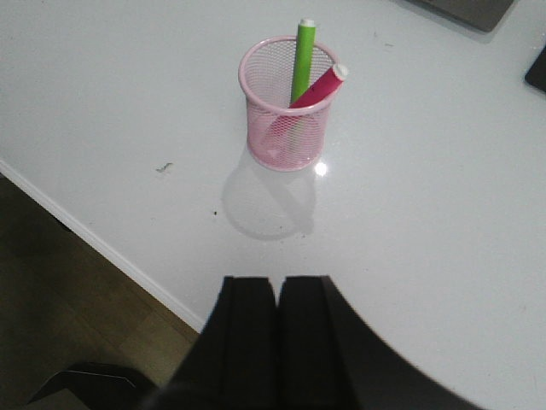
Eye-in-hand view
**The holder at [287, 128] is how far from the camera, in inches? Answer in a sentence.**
In this image, the depth of the holder at [287, 128] is roughly 14.5 inches.

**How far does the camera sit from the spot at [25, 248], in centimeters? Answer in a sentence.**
Seen from the camera, the spot at [25, 248] lies at a depth of 122.1 centimeters.

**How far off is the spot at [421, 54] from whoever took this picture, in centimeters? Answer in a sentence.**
The camera is separated from the spot at [421, 54] by 51.3 centimeters.

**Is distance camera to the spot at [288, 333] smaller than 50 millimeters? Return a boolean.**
False

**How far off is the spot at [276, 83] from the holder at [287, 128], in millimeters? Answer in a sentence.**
A straight line from the holder at [287, 128] to the spot at [276, 83] would be 71 millimeters long.

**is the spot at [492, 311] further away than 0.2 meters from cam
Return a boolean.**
True

